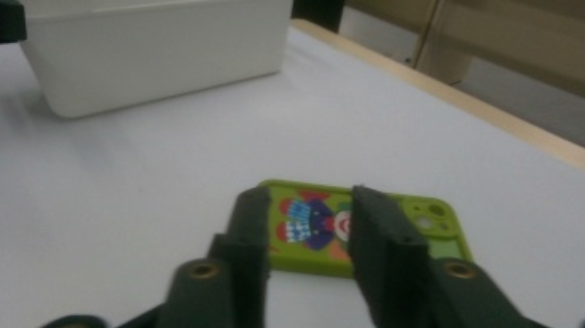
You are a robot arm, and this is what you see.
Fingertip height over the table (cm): 10.8
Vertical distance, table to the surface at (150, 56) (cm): 5.2
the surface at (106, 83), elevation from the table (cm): 3.5
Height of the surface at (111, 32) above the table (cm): 7.8
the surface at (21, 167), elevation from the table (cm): 0.0
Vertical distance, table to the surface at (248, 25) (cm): 6.8
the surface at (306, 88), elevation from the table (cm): 0.0
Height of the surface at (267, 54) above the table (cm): 3.3
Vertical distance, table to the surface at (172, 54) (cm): 5.1
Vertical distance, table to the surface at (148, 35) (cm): 7.2
